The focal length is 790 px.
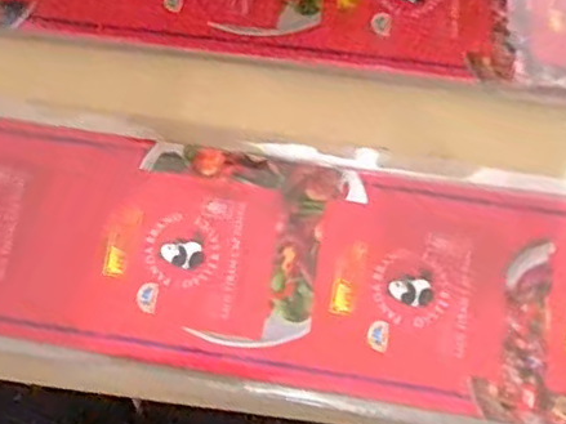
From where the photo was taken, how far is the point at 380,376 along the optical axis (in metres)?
0.373

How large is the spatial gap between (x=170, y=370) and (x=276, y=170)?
10.7cm

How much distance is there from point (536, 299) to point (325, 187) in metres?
0.108

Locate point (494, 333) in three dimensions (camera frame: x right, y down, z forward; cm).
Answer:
(9.3, 5.4, 37.6)

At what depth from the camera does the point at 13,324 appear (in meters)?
0.359

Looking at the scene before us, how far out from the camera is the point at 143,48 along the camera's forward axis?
0.398 metres

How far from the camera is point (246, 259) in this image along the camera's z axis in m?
0.372

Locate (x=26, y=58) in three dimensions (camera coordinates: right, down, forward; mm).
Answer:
(-132, -79, 390)

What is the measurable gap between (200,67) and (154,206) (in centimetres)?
7.9

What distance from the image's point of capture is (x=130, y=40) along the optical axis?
398 mm

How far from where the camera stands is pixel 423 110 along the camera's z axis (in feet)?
1.317

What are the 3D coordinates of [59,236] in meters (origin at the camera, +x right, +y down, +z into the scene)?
(-0.107, 0.012, 0.367)

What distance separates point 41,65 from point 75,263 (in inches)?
4.19

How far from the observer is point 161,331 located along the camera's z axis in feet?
1.195

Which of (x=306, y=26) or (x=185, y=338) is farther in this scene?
(x=306, y=26)

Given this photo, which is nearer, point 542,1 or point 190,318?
point 190,318

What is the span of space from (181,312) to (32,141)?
11.3 cm

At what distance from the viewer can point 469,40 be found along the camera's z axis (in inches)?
16.14

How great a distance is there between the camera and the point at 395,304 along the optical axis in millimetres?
377

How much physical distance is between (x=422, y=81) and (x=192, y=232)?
0.452ft

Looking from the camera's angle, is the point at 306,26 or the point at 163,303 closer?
the point at 163,303
